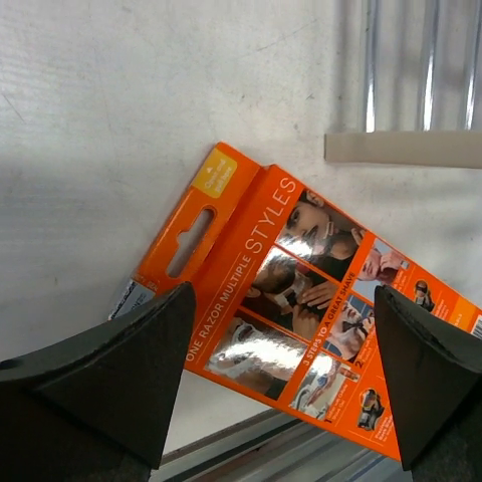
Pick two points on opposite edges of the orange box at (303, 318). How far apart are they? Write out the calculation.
Actual span: about 9.4 cm
Edge pixels: (251, 396), (364, 229)
Span in the image = sqrt((364 - 251)^2 + (396 - 229)^2) = 202 px
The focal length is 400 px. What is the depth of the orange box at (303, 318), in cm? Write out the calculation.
Depth = focal length * actual span / span in the image = 400 * 9.4 / 202 = 18.6 cm
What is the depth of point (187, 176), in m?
0.182
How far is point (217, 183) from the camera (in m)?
0.180
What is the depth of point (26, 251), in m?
0.145
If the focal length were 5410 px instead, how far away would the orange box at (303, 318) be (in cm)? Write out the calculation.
Depth = focal length * actual span / span in the image = 5410 * 9.4 / 202 = 251.8 cm
